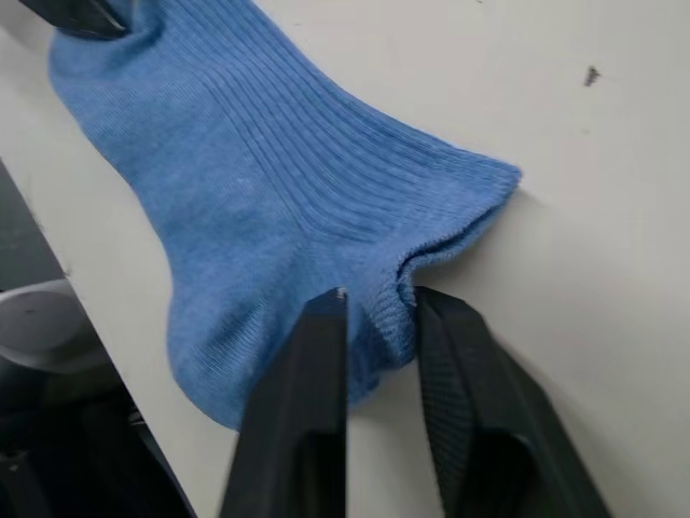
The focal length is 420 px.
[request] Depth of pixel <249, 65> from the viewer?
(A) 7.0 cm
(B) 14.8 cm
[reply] (B)
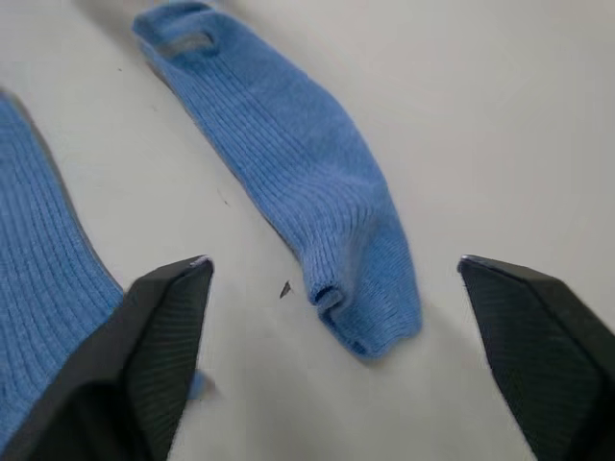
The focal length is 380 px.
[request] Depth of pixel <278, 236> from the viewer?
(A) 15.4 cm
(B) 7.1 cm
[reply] (A)
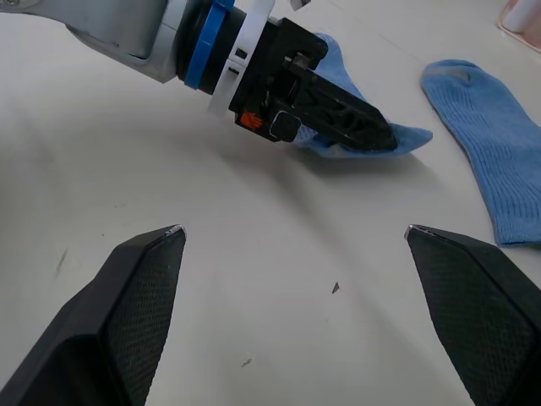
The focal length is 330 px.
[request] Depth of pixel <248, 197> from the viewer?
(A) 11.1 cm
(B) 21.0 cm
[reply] (B)
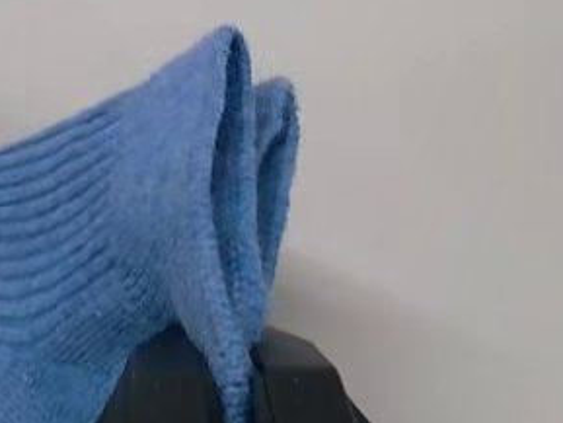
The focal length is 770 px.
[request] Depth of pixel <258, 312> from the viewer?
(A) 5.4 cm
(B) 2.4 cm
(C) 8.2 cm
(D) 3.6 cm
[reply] (C)
